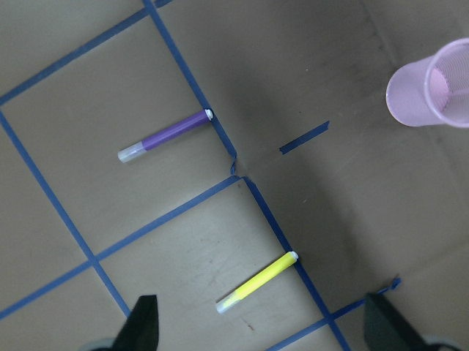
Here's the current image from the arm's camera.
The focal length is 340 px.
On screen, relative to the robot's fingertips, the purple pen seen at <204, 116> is higher.
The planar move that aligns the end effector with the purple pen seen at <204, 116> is 5.4cm to the left and 10.6cm up.
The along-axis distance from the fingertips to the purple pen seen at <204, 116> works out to 28.7cm.
